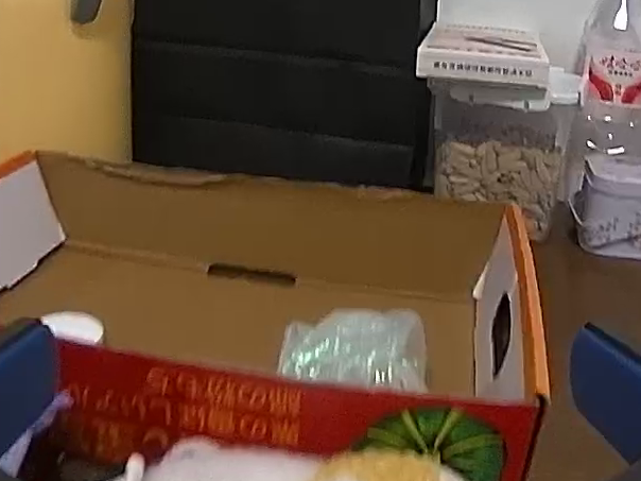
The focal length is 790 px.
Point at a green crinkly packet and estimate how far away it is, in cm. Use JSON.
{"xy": [353, 346], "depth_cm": 30.8}
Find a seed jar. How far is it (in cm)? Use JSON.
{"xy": [502, 155], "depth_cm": 60.4}
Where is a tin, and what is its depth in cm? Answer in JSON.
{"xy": [640, 213], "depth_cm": 57.9}
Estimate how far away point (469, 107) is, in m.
0.606
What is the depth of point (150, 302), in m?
0.481
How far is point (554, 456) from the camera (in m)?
0.345
